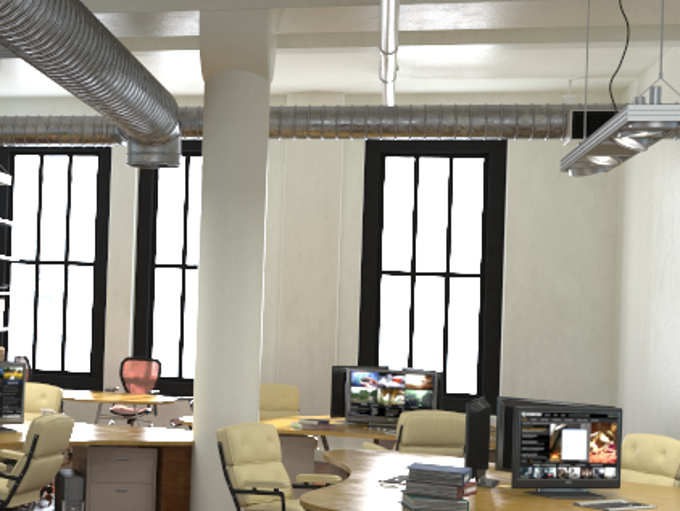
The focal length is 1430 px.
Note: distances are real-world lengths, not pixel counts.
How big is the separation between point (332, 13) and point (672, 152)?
455cm

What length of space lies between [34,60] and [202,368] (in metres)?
3.69

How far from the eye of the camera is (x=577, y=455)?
9846 mm

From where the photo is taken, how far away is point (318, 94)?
59.4 ft

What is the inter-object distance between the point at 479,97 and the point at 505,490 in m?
9.12

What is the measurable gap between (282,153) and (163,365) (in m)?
7.52

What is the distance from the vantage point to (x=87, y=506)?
11612 mm

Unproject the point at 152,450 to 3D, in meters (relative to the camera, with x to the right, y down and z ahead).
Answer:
(-1.47, 1.59, 11.81)

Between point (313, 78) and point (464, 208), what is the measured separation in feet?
31.5

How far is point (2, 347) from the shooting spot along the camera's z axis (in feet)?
58.9

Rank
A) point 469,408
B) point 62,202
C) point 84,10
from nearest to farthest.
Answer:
1. point 84,10
2. point 469,408
3. point 62,202

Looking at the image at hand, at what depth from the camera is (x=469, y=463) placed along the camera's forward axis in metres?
9.79

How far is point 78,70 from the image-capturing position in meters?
9.45

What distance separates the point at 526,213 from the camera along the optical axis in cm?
1825

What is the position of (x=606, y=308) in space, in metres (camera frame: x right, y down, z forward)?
(2.88, 0.61, 18.19)

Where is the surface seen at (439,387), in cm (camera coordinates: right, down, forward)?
(87, 124, 1444)

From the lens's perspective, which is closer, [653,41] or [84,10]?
[84,10]

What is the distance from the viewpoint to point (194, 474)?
1172cm

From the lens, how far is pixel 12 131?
14935 mm

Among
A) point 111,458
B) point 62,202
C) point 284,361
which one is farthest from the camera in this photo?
point 62,202

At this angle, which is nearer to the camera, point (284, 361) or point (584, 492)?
point (584, 492)

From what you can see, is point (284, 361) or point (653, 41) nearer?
point (653, 41)

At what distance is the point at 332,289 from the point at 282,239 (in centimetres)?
84
